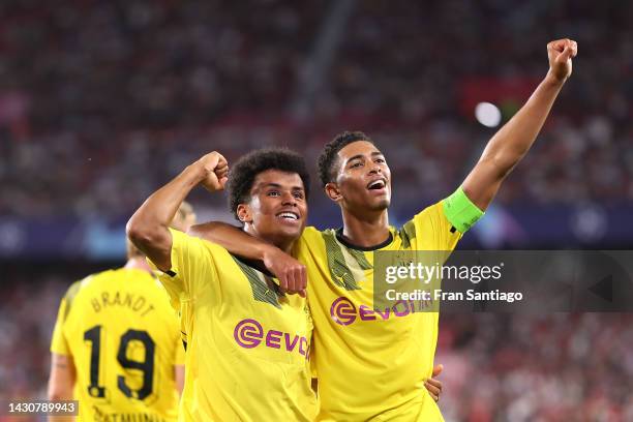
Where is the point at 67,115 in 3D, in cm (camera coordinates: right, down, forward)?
(-494, -190, 3866)

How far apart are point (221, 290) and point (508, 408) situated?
58.3ft

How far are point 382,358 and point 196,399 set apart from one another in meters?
1.00

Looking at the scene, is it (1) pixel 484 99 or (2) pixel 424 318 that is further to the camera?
(1) pixel 484 99

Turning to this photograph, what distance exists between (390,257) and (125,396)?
284 centimetres

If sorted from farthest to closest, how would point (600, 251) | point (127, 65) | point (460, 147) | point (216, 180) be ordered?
1. point (127, 65)
2. point (460, 147)
3. point (600, 251)
4. point (216, 180)

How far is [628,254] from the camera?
1004 cm

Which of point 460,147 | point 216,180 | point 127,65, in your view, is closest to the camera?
point 216,180

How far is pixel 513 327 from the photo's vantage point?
29328mm

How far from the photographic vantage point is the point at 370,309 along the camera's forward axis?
884 centimetres

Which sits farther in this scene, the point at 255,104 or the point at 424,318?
the point at 255,104

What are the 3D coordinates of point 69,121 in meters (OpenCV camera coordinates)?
(-4.86, -1.76, 38.34)

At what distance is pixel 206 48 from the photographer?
42437 mm

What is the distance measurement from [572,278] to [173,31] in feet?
111

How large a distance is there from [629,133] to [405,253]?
77.8ft

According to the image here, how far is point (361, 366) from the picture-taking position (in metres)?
8.67

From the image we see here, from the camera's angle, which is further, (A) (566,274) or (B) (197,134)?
(B) (197,134)

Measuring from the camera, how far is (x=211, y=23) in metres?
43.9

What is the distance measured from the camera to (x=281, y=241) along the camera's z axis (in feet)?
28.8

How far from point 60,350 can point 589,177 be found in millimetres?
20372

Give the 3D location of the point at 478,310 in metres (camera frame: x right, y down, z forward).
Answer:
(0.80, 0.49, 9.62)

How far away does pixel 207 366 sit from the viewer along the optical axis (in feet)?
26.5

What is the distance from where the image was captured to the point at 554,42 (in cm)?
895
